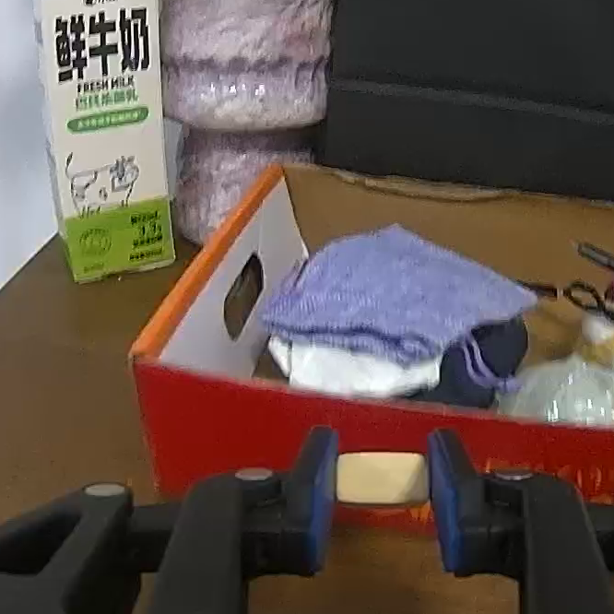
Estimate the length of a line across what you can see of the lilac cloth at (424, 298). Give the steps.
True size ~ 10.6 cm
Edge pixels: (293, 272), (514, 317)
Size in the image = sqrt((514 - 293)**2 + (317 - 272)**2) = 226 px
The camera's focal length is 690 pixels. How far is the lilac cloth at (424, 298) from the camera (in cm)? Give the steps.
Depth = focal length * true size / size in the image = 690 * 10.6 / 226 = 32.4 cm
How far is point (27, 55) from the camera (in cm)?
52.1
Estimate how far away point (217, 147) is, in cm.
43.8
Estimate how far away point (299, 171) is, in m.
0.431
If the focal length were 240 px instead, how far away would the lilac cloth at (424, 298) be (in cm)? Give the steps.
Depth = focal length * true size / size in the image = 240 * 10.6 / 226 = 11.3 cm
